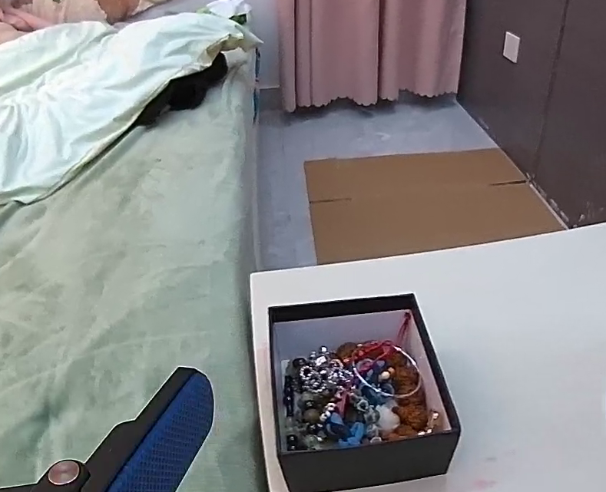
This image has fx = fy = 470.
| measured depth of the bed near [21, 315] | 425 mm. |
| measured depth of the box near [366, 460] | 253 mm. |
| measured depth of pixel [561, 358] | 337 mm. |
